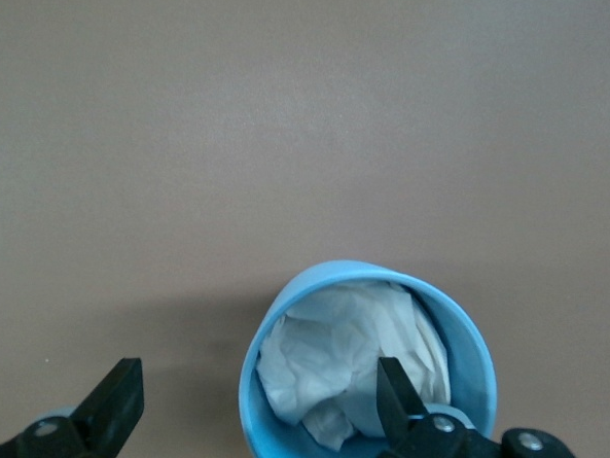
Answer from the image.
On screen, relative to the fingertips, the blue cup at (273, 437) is lower.
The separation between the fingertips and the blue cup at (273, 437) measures 1.3 in.
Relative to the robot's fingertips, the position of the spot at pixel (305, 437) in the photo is lower.
